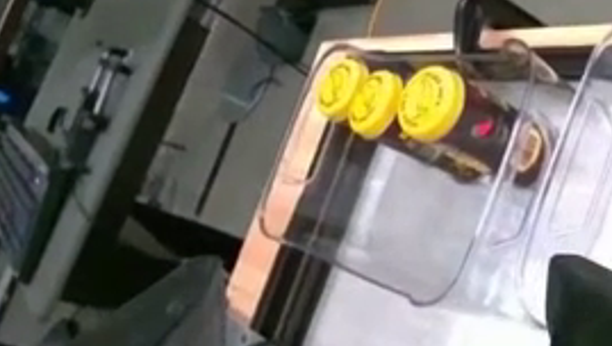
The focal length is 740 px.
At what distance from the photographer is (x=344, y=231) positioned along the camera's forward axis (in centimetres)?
69.9

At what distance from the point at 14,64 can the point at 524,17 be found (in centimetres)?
338.6

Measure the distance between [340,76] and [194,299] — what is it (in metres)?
0.503

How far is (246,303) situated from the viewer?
781mm

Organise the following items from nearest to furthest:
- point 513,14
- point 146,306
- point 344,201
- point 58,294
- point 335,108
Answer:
point 146,306 → point 335,108 → point 513,14 → point 344,201 → point 58,294

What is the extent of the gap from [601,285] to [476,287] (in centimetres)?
46.1

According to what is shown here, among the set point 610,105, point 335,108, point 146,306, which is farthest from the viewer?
point 335,108

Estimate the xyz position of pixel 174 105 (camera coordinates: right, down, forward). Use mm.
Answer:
(-167, -86, 948)

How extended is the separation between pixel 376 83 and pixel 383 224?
16.3cm

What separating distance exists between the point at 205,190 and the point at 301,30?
749 millimetres

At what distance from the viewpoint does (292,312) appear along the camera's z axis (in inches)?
27.77

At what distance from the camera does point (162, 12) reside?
0.966 m

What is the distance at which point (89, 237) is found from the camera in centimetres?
91.8

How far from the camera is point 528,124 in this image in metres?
0.532

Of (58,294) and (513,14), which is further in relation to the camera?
(58,294)

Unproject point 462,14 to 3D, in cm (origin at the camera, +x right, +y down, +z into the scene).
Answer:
(13.0, -13.1, 60.5)

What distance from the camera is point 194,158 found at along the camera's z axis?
324.9cm

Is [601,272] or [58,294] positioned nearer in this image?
[601,272]

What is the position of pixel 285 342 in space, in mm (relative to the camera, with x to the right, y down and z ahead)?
(-18, 158, 696)

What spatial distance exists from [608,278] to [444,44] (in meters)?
0.600

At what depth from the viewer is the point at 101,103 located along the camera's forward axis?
0.969 m

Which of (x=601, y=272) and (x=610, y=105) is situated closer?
(x=601, y=272)

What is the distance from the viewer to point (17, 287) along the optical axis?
1033mm
